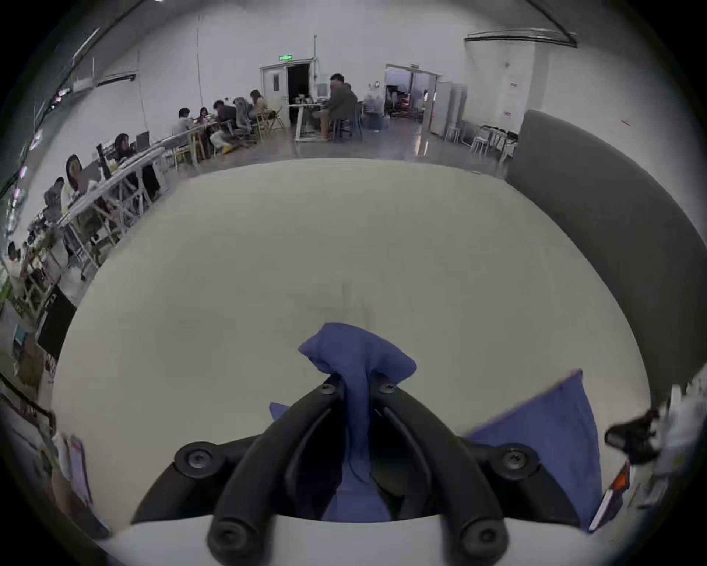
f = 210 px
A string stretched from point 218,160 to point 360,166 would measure 360 centimeters.
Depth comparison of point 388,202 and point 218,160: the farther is point 218,160.
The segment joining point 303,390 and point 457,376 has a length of 22 centimeters.
